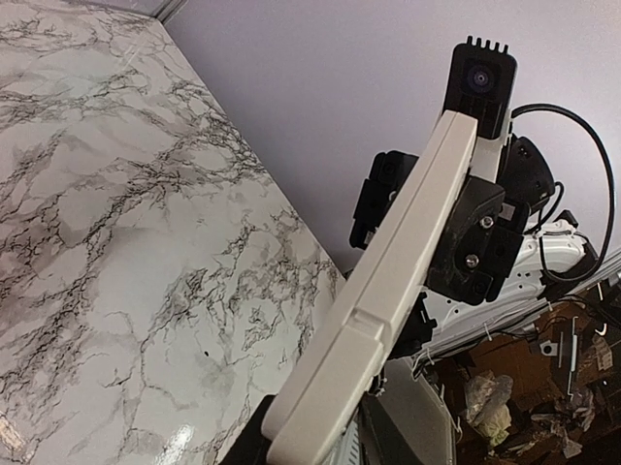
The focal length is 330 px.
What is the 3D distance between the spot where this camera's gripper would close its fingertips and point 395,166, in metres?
0.137

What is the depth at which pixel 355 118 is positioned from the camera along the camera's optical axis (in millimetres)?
587

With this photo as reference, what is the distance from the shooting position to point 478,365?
2.089 m

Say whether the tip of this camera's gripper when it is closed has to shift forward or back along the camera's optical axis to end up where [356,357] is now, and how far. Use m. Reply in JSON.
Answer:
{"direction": "back", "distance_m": 0.025}

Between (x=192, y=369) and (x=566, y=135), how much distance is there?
71.6 centimetres

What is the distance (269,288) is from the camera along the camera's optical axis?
0.443m

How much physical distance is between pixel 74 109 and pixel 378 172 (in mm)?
342

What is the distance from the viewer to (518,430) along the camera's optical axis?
7.692 feet

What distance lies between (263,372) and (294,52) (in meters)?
0.557

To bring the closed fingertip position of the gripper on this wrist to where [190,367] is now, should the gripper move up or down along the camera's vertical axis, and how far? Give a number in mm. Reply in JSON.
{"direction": "down", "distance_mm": 67}

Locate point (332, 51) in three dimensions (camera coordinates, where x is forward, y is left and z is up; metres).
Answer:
(0.549, -0.030, 0.354)

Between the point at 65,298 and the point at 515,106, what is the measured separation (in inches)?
27.84

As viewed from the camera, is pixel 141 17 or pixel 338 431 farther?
pixel 141 17

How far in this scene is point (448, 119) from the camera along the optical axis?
117mm

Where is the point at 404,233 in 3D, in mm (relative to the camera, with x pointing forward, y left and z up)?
(85, -23, 1)

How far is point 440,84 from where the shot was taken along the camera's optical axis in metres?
0.527

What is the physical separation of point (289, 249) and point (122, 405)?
37.1 centimetres

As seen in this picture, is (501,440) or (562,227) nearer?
(562,227)

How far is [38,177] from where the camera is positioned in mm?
220

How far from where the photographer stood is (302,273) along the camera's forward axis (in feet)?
1.757

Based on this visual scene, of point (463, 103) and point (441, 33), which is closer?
point (463, 103)

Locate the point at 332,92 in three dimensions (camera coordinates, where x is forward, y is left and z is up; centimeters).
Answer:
(57.8, -3.0, 27.8)

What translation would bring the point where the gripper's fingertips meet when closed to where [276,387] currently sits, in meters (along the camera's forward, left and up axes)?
(0.260, 0.048, -0.120)

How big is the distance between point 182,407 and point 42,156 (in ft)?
0.883

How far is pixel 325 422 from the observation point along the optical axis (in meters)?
0.060

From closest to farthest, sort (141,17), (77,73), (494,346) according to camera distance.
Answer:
(77,73)
(141,17)
(494,346)

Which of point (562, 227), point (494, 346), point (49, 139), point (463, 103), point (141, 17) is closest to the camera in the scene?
point (463, 103)
